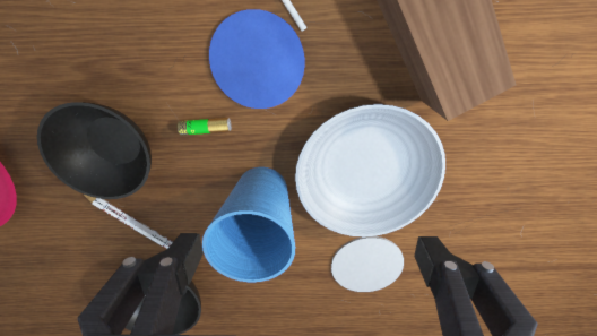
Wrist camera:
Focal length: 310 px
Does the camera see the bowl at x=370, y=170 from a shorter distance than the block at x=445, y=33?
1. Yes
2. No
2
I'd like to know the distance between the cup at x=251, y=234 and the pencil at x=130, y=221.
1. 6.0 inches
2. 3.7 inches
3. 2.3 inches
1
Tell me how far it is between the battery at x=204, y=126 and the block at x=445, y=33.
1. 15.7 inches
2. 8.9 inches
2
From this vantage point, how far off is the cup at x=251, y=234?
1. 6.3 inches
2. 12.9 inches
2
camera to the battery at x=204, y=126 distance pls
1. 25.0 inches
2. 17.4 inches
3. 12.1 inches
3
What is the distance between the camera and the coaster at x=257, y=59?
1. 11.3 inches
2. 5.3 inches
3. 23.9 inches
1
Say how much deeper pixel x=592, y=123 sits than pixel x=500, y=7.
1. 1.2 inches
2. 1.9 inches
2
